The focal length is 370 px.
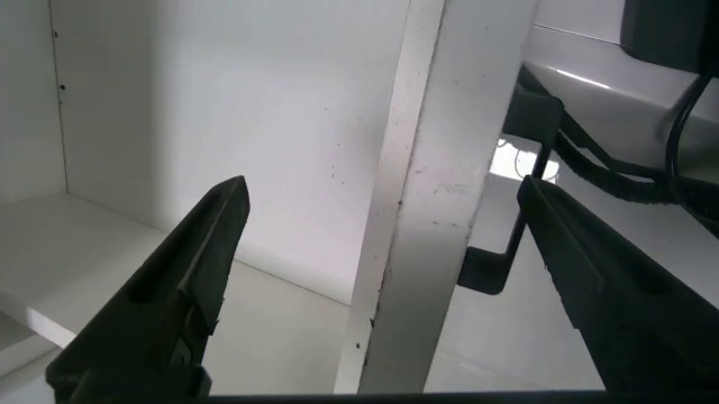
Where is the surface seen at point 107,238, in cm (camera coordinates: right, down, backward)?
(-19.6, 2.4, -28.5)

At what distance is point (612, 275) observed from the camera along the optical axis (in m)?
0.086

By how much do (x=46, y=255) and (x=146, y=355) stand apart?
256 mm

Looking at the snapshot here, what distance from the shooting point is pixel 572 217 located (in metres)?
0.105

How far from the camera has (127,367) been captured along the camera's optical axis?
0.063m

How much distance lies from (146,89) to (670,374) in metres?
0.342

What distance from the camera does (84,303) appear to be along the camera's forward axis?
0.222m

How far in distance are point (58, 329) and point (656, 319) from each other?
26.9 cm

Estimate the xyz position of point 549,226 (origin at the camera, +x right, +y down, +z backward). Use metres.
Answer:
(0.059, 0.006, -0.110)

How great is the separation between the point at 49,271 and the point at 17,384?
86 mm

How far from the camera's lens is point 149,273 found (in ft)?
0.266

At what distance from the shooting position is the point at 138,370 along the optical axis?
0.062 meters

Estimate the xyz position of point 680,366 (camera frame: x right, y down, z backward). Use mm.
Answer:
(61, 30, -67)

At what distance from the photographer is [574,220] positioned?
10.4 cm

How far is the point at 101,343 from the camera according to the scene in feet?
0.218

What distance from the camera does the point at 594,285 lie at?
90mm
